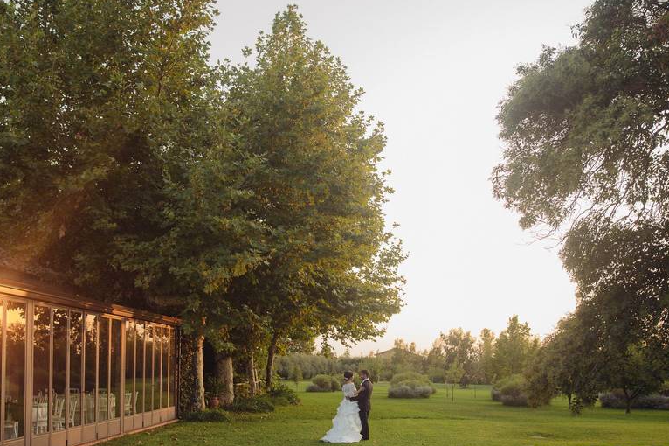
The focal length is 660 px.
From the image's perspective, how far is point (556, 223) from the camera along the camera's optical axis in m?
13.2

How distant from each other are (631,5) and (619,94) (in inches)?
102

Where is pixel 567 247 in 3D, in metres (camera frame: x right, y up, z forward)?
(4.49, -0.48, 13.01)

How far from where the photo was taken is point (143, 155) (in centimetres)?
2026

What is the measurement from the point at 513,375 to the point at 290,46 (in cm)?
3039

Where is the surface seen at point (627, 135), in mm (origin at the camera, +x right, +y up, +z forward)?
(5127, 1540, 11837)

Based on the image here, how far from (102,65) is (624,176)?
48.5ft

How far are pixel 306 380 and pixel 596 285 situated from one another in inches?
2597

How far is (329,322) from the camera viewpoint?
1010 inches

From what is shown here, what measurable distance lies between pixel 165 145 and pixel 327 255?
5999mm

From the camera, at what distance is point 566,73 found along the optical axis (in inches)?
504

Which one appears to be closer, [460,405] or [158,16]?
[158,16]

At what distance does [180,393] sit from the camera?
23.3 meters

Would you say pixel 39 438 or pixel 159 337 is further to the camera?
pixel 159 337

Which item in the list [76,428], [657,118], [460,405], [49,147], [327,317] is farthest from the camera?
[460,405]

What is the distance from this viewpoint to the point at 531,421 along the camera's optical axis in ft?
89.2

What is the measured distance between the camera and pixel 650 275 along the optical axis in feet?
40.0

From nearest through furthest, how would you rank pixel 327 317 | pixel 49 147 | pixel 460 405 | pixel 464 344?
pixel 49 147 → pixel 327 317 → pixel 460 405 → pixel 464 344

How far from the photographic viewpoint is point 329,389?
5663cm

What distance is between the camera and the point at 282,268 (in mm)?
20119

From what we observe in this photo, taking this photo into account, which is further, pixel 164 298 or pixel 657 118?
pixel 164 298

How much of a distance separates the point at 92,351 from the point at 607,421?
2157 cm

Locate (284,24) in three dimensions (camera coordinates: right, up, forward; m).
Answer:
(-1.84, 7.27, 24.05)
